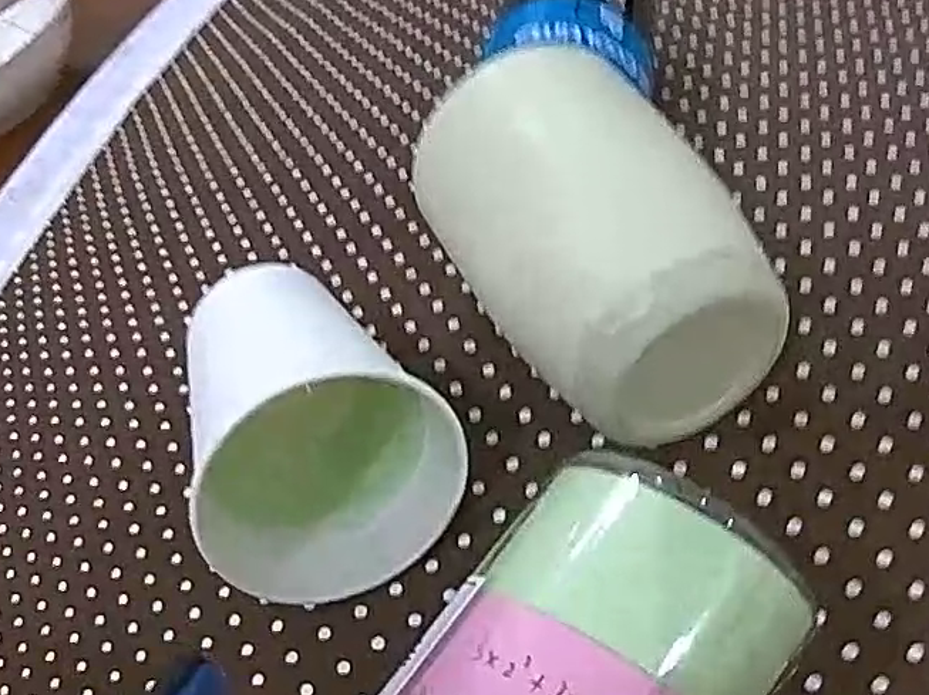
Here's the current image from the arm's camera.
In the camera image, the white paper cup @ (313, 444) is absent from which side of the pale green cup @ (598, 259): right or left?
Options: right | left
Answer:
right
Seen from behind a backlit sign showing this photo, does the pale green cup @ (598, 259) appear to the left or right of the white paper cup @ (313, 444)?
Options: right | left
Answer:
left
